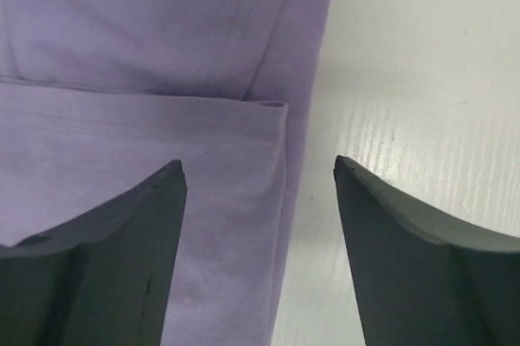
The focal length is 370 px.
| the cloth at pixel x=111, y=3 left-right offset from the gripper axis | left: 0.077 metres |
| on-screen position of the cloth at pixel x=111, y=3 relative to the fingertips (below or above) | above |
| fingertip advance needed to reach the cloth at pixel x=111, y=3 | 0.088 metres |
